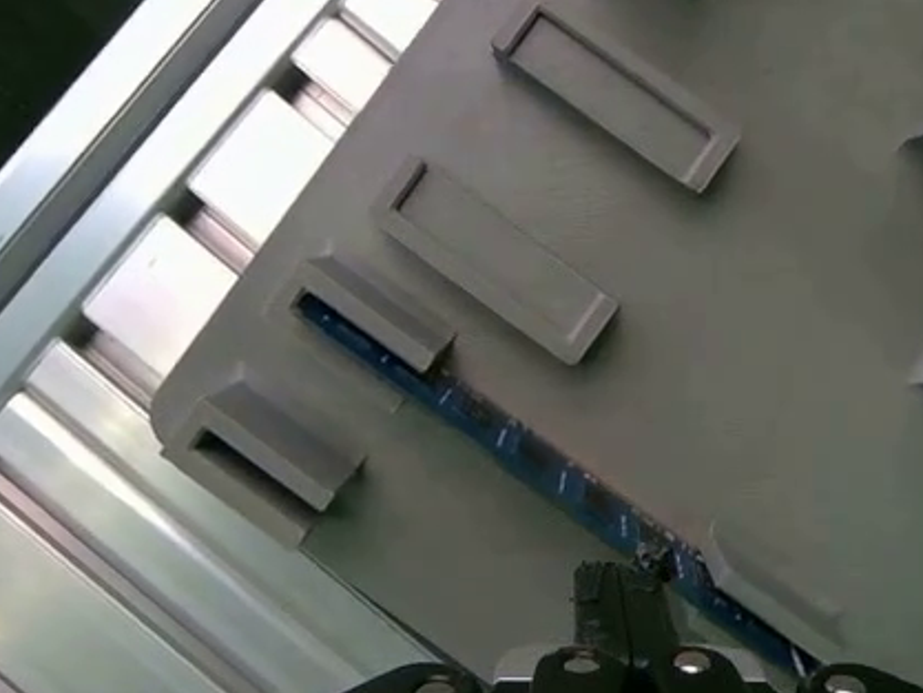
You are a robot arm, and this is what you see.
Please tell me how long the grey moulded block at (242,446) is. Reply in plain English.
It's about 35 mm long.
Can I get the width of the grey moulded block at (242,446)? Reply in plain English.
Around 24 mm, I'd say.
How far back from the lens is the grey moulded block at (242,446)? Reply in plain English.
182 mm or so.
